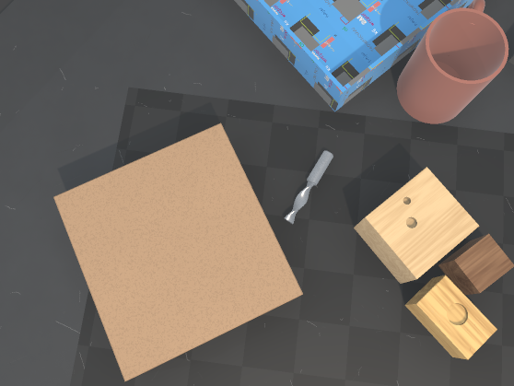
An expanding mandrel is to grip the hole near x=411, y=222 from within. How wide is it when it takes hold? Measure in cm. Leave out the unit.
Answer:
1
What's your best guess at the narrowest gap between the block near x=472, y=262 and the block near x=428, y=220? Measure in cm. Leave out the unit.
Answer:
1
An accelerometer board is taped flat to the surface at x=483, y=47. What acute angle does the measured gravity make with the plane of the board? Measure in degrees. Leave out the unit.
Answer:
0
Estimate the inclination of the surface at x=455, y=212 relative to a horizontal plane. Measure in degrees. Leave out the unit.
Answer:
0
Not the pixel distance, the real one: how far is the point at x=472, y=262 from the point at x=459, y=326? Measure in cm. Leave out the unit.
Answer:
6
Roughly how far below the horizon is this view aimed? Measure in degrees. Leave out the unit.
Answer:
78
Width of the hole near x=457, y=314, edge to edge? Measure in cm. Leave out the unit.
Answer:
2
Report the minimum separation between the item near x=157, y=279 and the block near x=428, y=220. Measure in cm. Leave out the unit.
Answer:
8
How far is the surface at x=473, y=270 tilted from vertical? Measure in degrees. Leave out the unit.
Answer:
90
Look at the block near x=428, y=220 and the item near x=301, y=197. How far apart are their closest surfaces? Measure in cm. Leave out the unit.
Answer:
5
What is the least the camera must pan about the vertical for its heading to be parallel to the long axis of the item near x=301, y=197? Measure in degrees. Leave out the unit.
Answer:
28
